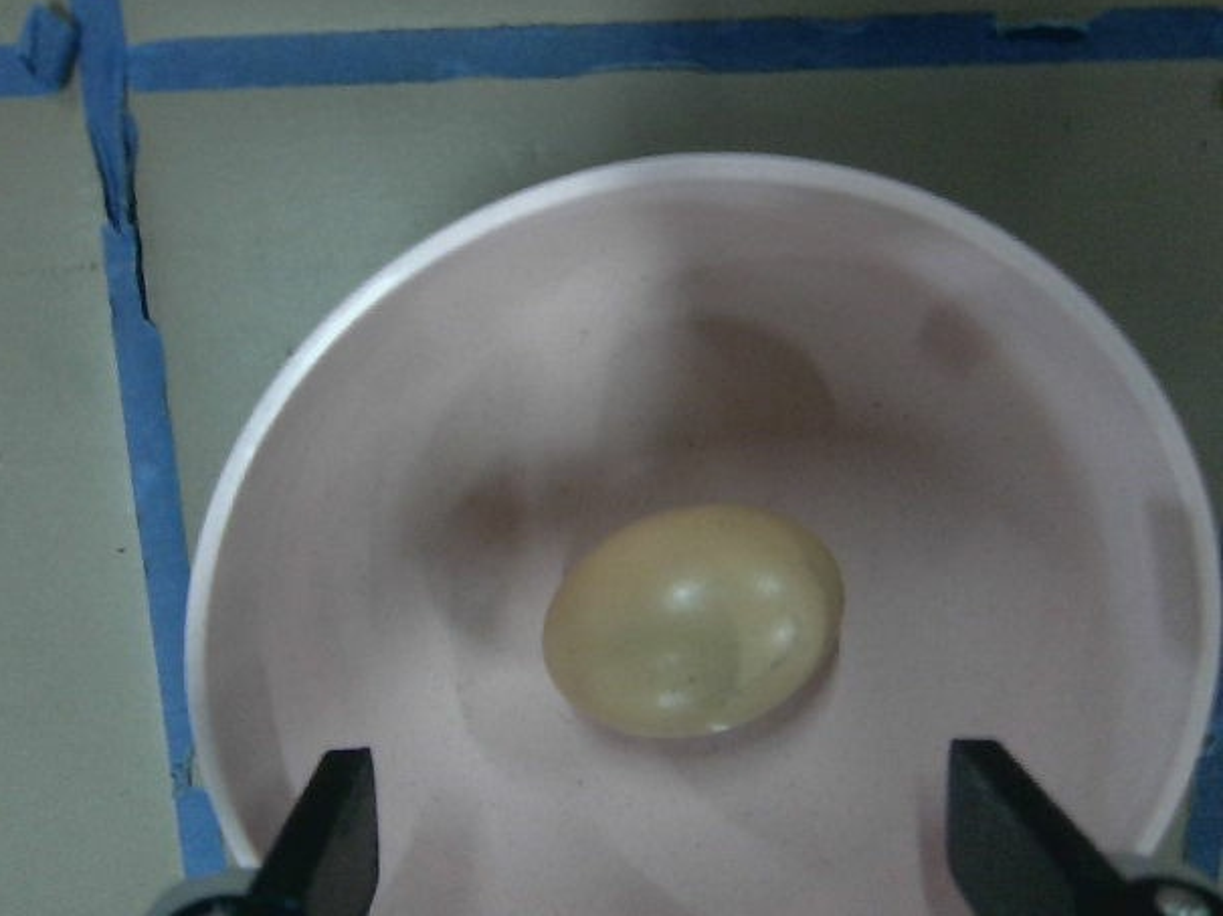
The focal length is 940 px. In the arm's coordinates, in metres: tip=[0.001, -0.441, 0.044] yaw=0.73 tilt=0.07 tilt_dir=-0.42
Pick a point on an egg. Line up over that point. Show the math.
Egg: at (700, 613)
Going straight down, the gripper lands at: (647, 734)
Offset right in the image ≈ 0.010 m
Offset up in the image ≈ 0.023 m
Image right, in the arm's axes = (cos(yaw), sin(yaw)) = (cos(0.73), sin(0.73)) = (0.745, 0.667)
Image up, in the arm's axes = (-sin(yaw), cos(yaw)) = (-0.667, 0.745)
Move = offset right × image right + offset up × image up = 0.010 × (0.745, 0.667) + 0.023 × (-0.667, 0.745) = (-0.008, 0.024) m
Target = tip + move = (0.001, -0.441) + (-0.008, 0.024) = (-0.007, -0.417) m
Length of the move = √((-0.008)² + 0.024²) = 0.025 m
Lined up before the move (within 0.02 m)? 0.025 ≥ 0.02, so no
